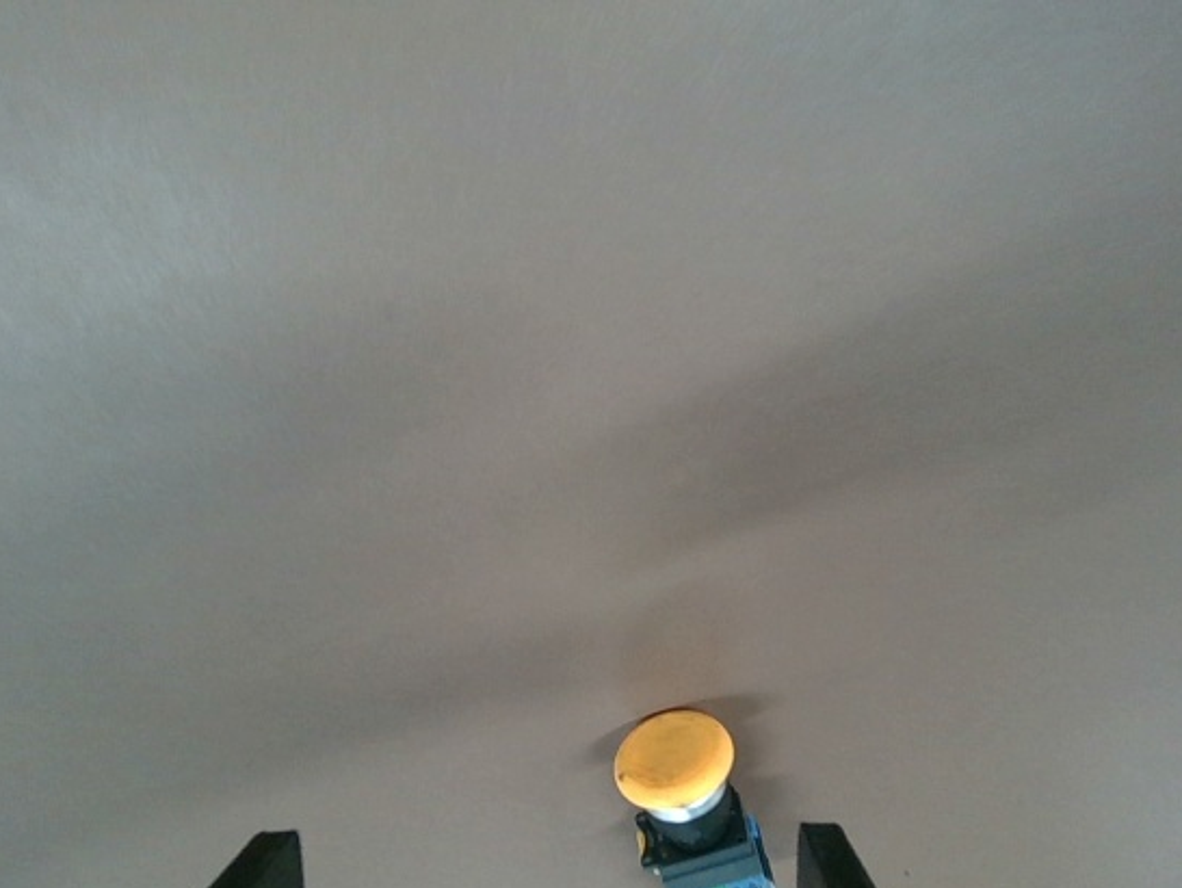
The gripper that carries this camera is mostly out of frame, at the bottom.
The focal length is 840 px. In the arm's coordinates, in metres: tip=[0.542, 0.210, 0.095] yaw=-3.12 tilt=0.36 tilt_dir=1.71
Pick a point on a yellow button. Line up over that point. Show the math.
Yellow button: at (676, 756)
Spot straight below the gripper: (557, 585)
Gap right in the picture ≈ 0.035 m
Gap up in the picture ≈ -0.051 m
Picture right, in the arm's axes = (cos(yaw), sin(yaw)) = (cos(-3.12), sin(-3.12)) = (-1.000, -0.022)
Picture up, in the arm's axes = (-sin(yaw), cos(yaw)) = (0.022, -1.000)
Move = gap right * picture right + gap up * picture up = 0.035 * (-1.000, -0.022) + (-0.051) * (0.022, -1.000) = (-0.036, 0.050) m
New position = tip + move = (0.542, 0.210) + (-0.036, 0.050) = (0.506, 0.260) m
Length of the move = sqrt((-0.036)^2 + 0.050^2) = 0.062 m
Lined up to begin with (within 0.02 m)? 0.062 >= 0.02, so no
